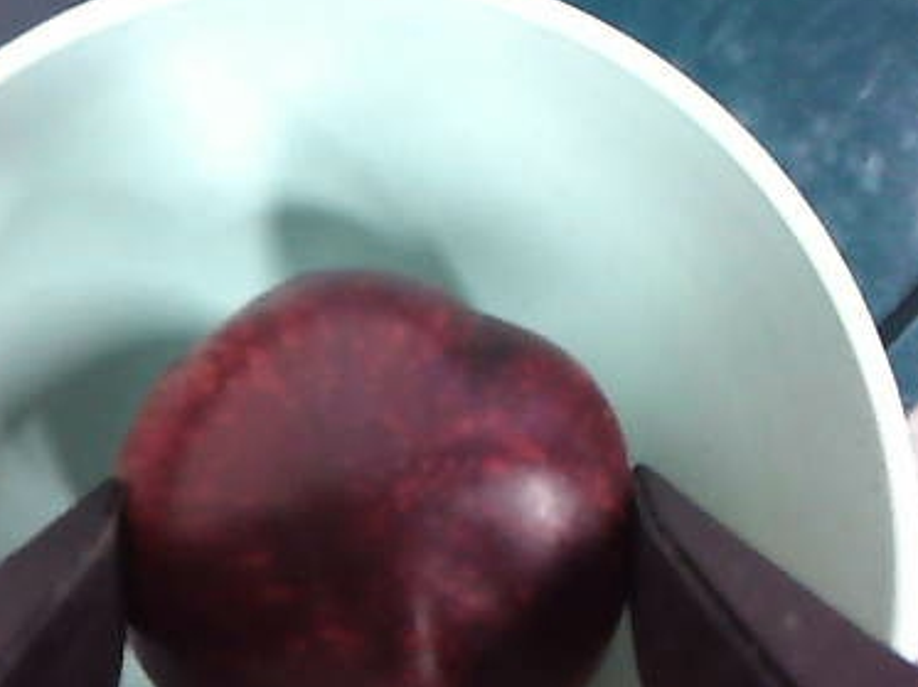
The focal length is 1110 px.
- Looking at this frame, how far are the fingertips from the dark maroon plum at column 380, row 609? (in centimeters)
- 2.3 cm
